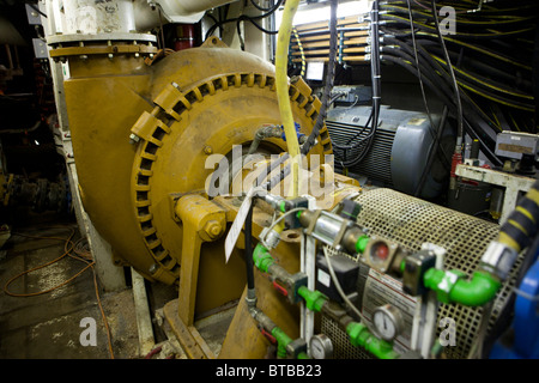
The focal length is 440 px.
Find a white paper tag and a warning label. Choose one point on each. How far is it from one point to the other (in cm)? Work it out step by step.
White paper tag: at (238, 223), depth ≈ 124.9 cm
Warning label: at (395, 298), depth ≈ 121.8 cm
Difference across the image ≈ 48.3 cm
Depth difference = 124.9 - 121.8 = 3.1 cm
Total distance = sqrt(difference across the image^2 + depth difference^2) = sqrt(48.3^2 + 3.1^2) = 48.4 cm
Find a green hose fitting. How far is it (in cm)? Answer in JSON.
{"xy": [461, 286], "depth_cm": 89.4}
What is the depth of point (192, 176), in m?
1.74
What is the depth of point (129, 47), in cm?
163.8
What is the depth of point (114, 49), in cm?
162.3
